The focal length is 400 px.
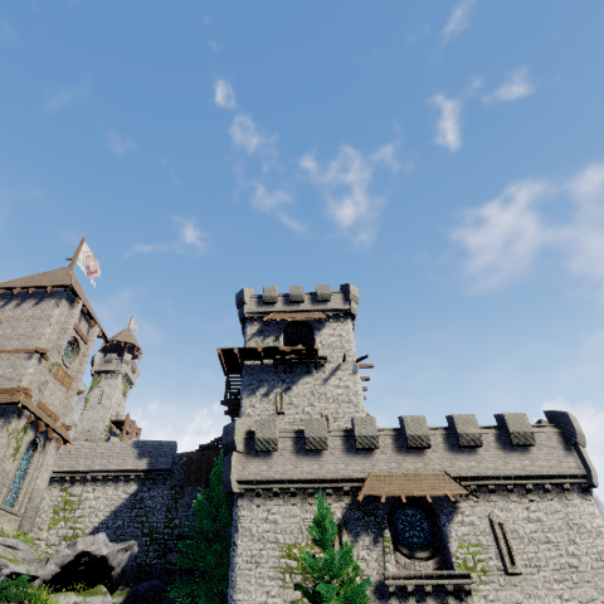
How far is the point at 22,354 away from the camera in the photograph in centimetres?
2559

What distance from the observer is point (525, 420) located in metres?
25.5

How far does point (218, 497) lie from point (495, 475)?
1861cm

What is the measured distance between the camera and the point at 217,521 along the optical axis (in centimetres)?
2934

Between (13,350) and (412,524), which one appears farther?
(13,350)

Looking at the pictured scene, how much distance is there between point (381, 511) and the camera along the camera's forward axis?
23327 millimetres

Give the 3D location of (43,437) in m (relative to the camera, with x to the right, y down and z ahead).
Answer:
(-17.02, 8.85, 25.94)

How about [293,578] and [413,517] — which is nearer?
[293,578]

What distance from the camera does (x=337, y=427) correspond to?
31.7 meters

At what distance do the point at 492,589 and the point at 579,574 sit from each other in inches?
174

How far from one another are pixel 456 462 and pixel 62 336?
26.9 metres

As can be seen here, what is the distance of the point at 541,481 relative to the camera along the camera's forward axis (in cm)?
2405

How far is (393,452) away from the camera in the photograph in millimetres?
24844

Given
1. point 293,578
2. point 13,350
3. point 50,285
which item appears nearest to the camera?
point 293,578

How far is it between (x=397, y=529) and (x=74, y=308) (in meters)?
25.9

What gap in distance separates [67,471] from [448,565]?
32.3 metres

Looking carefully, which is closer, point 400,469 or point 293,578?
point 293,578

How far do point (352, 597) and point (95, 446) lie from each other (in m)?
29.9

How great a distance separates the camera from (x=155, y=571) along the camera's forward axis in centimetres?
3259

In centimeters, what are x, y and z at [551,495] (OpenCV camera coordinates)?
(1354, 1050, 2384)

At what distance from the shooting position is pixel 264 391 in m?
33.5

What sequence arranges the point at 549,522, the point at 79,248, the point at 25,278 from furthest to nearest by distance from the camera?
the point at 79,248
the point at 25,278
the point at 549,522

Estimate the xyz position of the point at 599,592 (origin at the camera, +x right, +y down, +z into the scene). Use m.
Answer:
(14.14, 13.84, 21.37)
